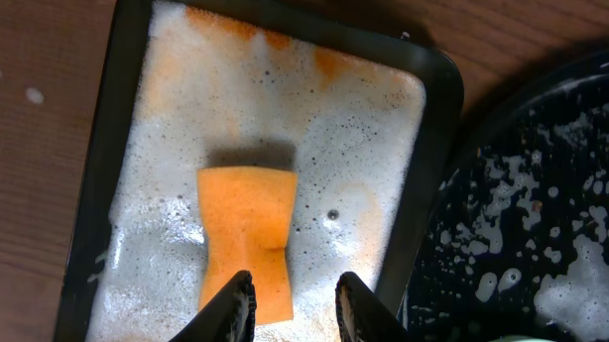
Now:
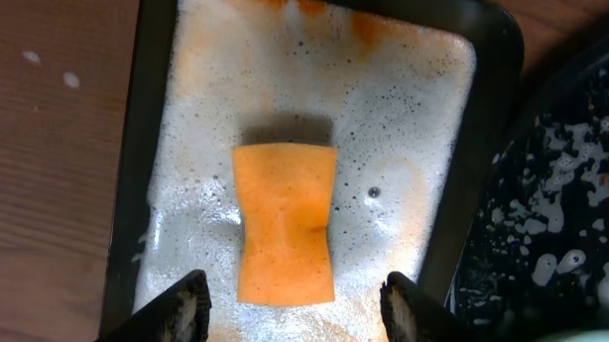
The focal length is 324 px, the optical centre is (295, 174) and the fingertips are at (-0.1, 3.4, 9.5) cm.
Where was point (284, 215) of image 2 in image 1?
[246, 235]
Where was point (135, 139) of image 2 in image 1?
[99, 158]
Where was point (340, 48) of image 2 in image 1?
[304, 78]
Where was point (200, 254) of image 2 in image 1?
[162, 273]
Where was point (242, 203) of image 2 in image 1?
[206, 224]
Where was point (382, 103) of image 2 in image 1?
[341, 131]
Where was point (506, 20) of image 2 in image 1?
[449, 65]
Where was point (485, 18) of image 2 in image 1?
[431, 62]
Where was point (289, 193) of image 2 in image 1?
[251, 215]
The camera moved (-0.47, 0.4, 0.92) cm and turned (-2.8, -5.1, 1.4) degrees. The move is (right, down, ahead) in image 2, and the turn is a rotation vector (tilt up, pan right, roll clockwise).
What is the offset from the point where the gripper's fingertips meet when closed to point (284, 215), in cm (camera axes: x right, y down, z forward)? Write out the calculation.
In image 1: (246, 235)
Lens distortion: small
With the camera's turn undone = (246, 235) rotated by (2.8, 5.1, -1.4) degrees = (277, 219)
Parallax in x = 277 - 284 = -7 px, too small to triangulate
Depth ≈ 17.2 cm
Right of the camera = (x - centre x) × depth / focal length = (284 - 295) × 17.2 / 324 = -0.6 cm
Down from the camera = (y - centre y) × depth / focal length = (215 - 174) × 17.2 / 324 = 2.2 cm
From the fingertips = (right, down, depth) - fingertips = (-0.6, 2.2, 17.2) - (-0.1, 3.4, 9.5) = (-0.5, -1.2, 7.7) cm
Would closing now pinch that exact spot? no
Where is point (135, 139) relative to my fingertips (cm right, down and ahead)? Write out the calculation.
In image 1: (99, 158)
Lens distortion: small
With the camera's turn undone = (99, 158) rotated by (2.8, 5.1, -1.4) degrees = (135, 147)
Parallax in y = 147 - 139 = 8 px, too small to triangulate
Depth ≈ 17.8 cm
Right of the camera = (x - centre x) × depth / focal length = (135 - 295) × 17.8 / 324 = -8.8 cm
Down from the camera = (y - centre y) × depth / focal length = (139 - 174) × 17.8 / 324 = -1.9 cm
From the fingertips = (right, down, depth) - fingertips = (-8.8, -1.9, 17.8) - (-0.1, 3.4, 9.5) = (-8.7, -5.3, 8.3) cm
Would closing now pinch that exact spot? no
